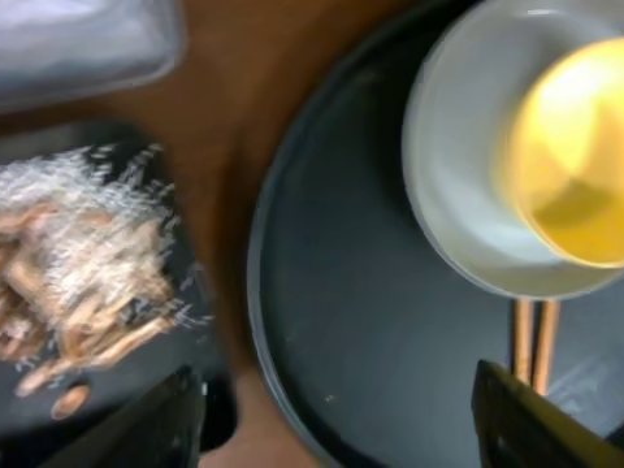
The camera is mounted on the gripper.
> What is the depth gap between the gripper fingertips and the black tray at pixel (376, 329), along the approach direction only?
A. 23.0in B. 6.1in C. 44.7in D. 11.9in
B
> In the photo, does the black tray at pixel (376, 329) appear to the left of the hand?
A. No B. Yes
A
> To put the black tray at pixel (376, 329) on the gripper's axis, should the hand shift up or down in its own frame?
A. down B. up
A
